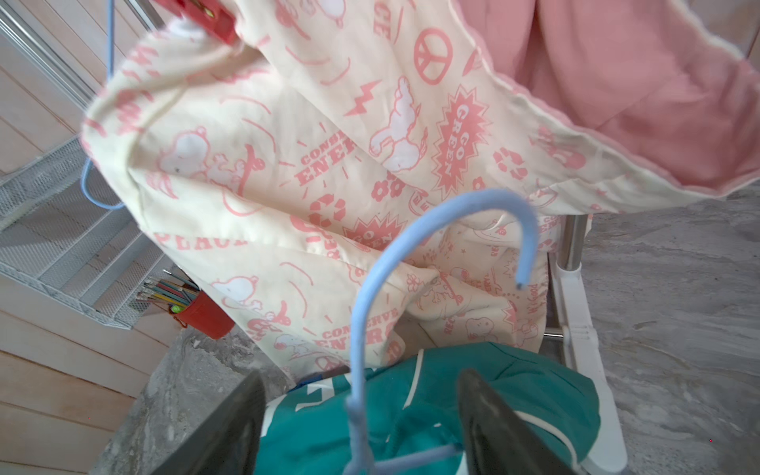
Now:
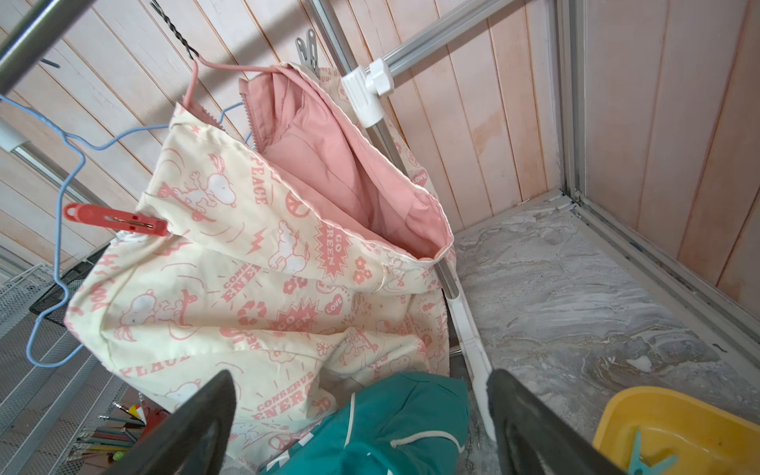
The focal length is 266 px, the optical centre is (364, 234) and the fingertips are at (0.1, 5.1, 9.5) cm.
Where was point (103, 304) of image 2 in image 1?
[134, 128]
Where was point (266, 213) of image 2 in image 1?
[385, 56]
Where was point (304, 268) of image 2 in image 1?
[414, 167]
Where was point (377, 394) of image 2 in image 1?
[459, 357]
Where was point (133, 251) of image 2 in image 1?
[180, 55]
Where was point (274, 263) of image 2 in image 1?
[378, 145]
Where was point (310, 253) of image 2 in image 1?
[427, 147]
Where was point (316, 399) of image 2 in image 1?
[387, 340]
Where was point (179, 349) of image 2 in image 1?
[235, 228]
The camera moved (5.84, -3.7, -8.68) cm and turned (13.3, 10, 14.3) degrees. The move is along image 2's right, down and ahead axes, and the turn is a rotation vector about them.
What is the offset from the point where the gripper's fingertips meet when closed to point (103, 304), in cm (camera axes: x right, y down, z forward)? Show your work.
Match in image 1: (134, 128)
Lens distortion: small
With the camera's turn undone = (134, 128) rotated by (-13.3, -10, -14.3) degrees = (36, 254)
Parallax in x = 36 - 103 = -67 px
Pixels from centre = 36 - 364 = -328 px
Depth = (focal length · move right - pixels from centre · move ahead) / parallax = (266 · 5.84 - (-328) · (-8.68)) / (-67) = (1553.44 - 2847.04) / (-67) = -1293.6 / (-67) = 19.3 cm
Right of the camera ≈ -19.0 cm
Down from the camera ≈ 4.8 cm
Offset = (right, down, depth) - fingertips = (-19.0, 4.8, 19.3) - (0.1, 5.1, 9.5) = (-19.1, -0.3, 9.8) cm
Would the fingertips close on that exact spot? no
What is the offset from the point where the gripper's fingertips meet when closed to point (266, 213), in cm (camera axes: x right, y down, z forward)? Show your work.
Match in image 1: (385, 56)
Lens distortion: small
With the camera's turn undone = (385, 56) rotated by (-13.3, -10, -14.3) degrees = (306, 138)
Parallax in y = 138 - 213 = -75 px
Pixels from centre = 138 - 234 = -96 px
Depth = (focal length · move down - pixels from centre · move ahead) / parallax = (266 · (-3.7) - (-96) · (-8.68)) / (-75) = (-984.2 - 833.28) / (-75) = -1817.48 / (-75) = 24.2 cm
Right of the camera ≈ -9.0 cm
Down from the camera ≈ -1.7 cm
Offset = (right, down, depth) - fingertips = (-9.0, -1.7, 24.2) - (0.1, 5.1, 9.5) = (-9.1, -6.8, 14.7) cm
Would the fingertips close on that exact spot? no
